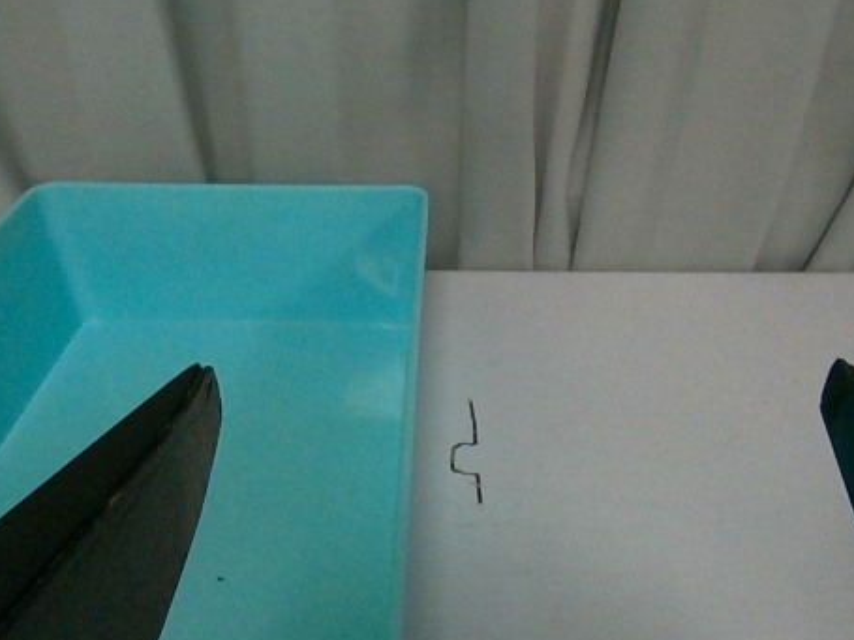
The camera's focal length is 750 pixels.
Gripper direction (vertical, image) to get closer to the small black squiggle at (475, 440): down.
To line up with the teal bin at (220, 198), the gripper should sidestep left.
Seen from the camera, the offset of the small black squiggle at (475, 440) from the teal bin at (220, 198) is 153 mm to the right, 138 mm down and 26 mm back.
